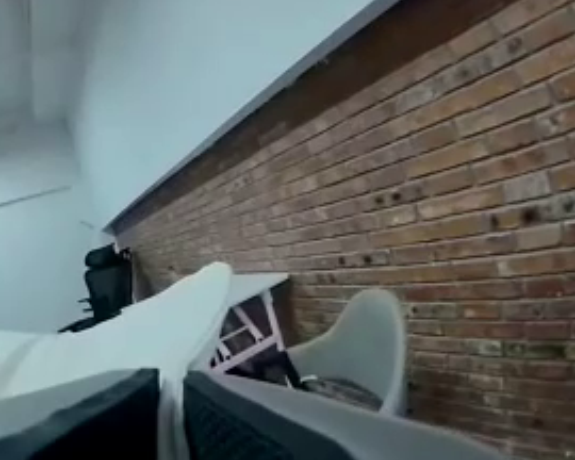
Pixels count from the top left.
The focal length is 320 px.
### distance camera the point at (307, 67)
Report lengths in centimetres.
100.9cm or so.

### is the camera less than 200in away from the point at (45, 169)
yes

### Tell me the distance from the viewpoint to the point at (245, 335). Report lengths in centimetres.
Close to 138.8cm.

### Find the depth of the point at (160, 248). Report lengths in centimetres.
Estimated at 254.5cm.

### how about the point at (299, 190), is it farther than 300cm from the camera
no

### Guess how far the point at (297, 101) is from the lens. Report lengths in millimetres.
Its depth is about 1155mm.

